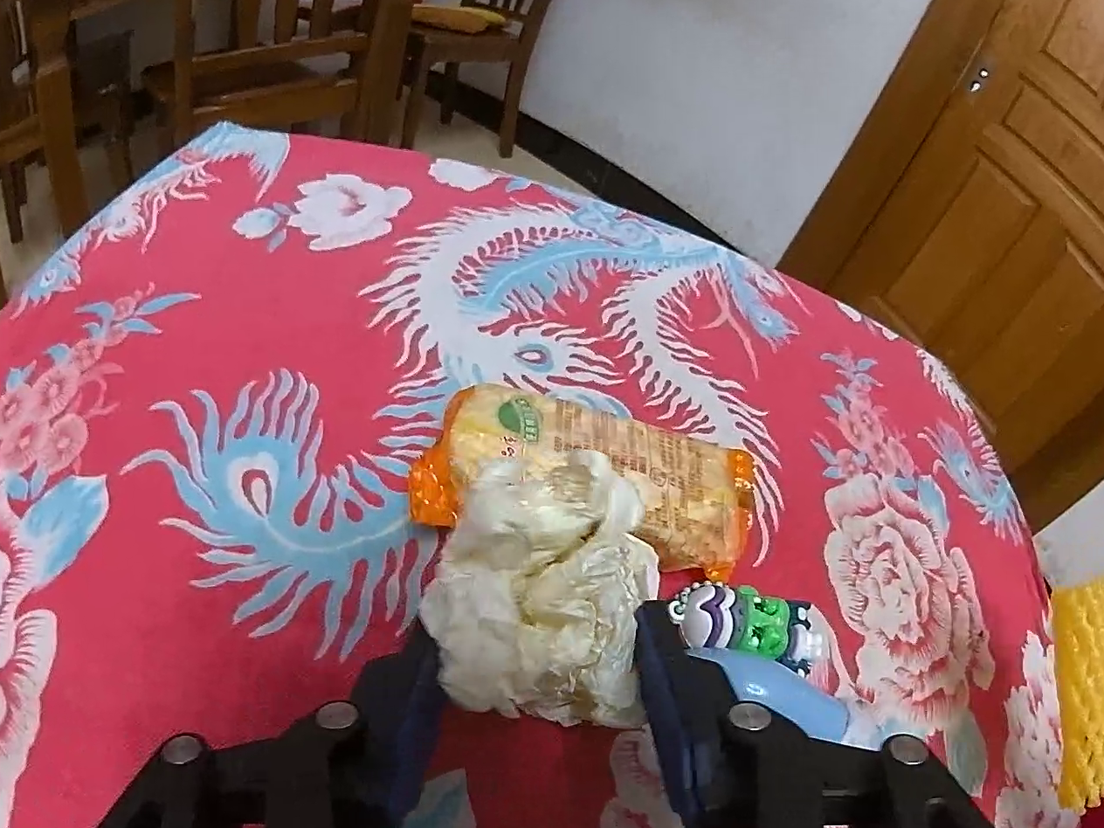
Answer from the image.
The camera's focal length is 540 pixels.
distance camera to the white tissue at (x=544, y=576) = 10.2 centimetres.
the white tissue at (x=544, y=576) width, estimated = 4.5 centimetres.
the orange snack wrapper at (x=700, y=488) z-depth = 15.8 centimetres.
